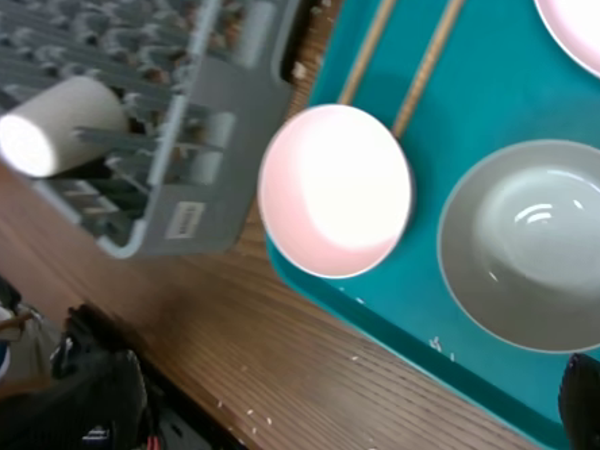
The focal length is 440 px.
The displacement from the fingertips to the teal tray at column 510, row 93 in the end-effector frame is 10.7 cm right, 2.4 cm up and 23.1 cm forward.
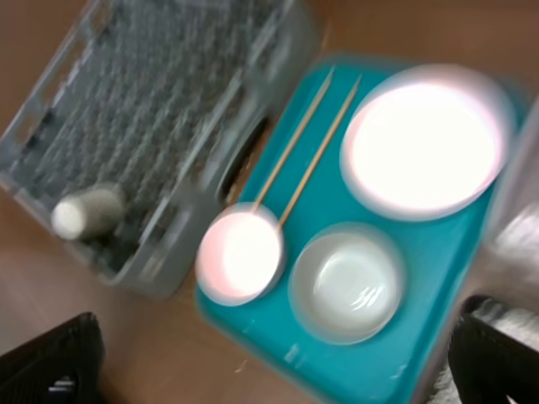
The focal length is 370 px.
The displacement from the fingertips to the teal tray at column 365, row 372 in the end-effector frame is 10.0 cm right, 26.9 cm down and 21.6 cm forward.
